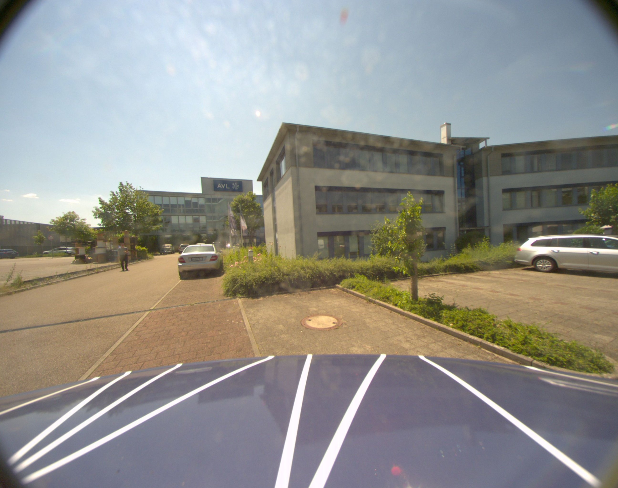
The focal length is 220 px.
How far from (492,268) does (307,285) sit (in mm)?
8827

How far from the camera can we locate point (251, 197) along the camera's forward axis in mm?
39575

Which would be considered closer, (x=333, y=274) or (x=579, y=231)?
(x=333, y=274)

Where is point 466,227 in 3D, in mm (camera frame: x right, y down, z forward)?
(14969, -1842, 20862)

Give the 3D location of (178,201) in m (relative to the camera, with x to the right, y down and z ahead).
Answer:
(-25.12, -8.59, 41.38)

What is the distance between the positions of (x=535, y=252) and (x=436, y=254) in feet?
33.0

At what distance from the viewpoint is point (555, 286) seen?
22.0ft

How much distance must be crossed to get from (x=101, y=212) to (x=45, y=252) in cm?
2261

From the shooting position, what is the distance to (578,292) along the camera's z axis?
5.94 m

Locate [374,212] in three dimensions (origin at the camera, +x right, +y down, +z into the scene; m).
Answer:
(4.95, -2.61, 16.69)

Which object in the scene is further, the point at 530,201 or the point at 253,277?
the point at 530,201

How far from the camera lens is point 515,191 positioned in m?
19.7

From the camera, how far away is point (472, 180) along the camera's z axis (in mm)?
20720

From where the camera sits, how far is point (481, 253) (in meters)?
10.5

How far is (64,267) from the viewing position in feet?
55.9

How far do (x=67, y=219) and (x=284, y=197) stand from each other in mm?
38408

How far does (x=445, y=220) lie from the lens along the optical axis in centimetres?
1898

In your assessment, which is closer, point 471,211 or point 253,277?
point 253,277

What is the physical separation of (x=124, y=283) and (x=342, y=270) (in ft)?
31.2

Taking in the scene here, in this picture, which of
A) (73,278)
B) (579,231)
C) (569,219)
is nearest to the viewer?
(73,278)

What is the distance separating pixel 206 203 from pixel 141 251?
23.6 meters

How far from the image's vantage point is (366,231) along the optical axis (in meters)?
16.3

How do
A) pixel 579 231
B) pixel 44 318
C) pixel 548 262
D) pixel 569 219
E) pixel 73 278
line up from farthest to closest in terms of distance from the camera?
1. pixel 569 219
2. pixel 579 231
3. pixel 73 278
4. pixel 548 262
5. pixel 44 318
